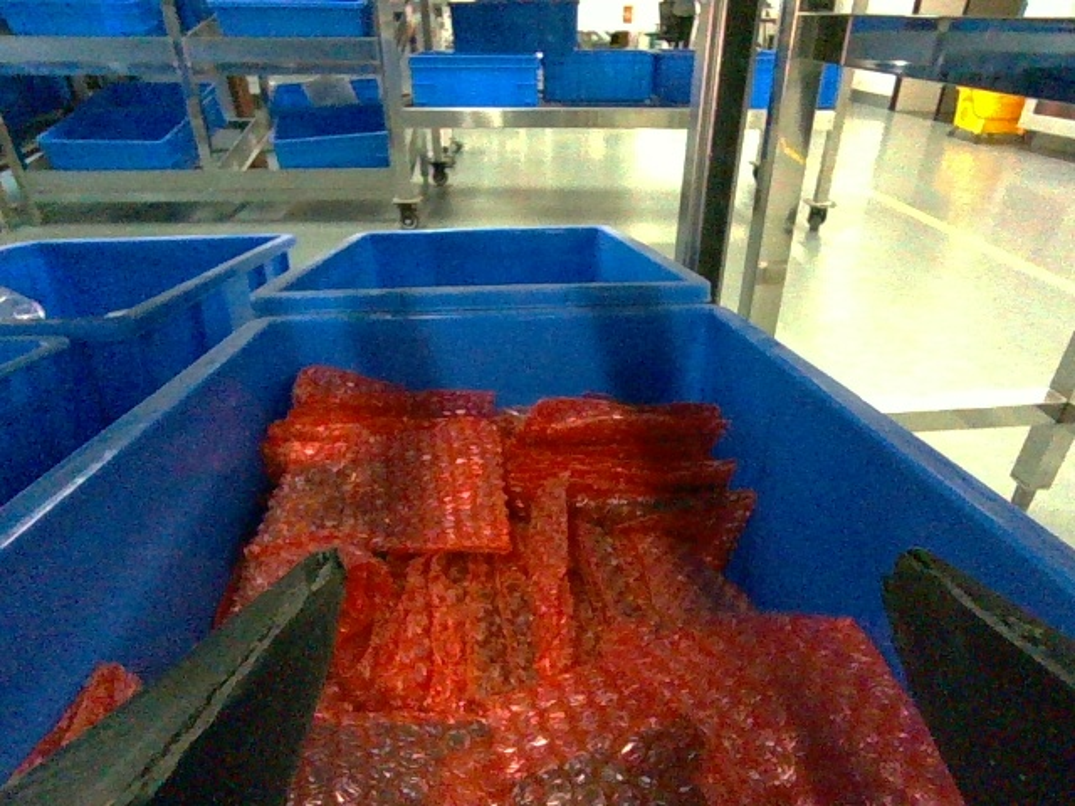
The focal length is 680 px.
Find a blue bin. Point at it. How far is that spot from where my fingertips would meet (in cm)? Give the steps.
Where the fingertips would meet: pixel (609, 569), depth ≈ 10.1 cm
Blue bin: pixel (449, 269), depth ≈ 95.1 cm
Forward = object depth - fingertip depth = 95.1 - 10.1 = 85.0 cm
Right of the fingertips ≈ -15.0 cm
Down from the fingertips ≈ -23.1 cm
Total distance = sqrt(forward^2 + right^2 + down^2) = sqrt(85.0^2 + (-15.0)^2 + (-23.1)^2) = 89.4 cm
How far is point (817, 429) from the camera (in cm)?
34.4
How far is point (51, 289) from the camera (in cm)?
89.2
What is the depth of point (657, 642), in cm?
26.7
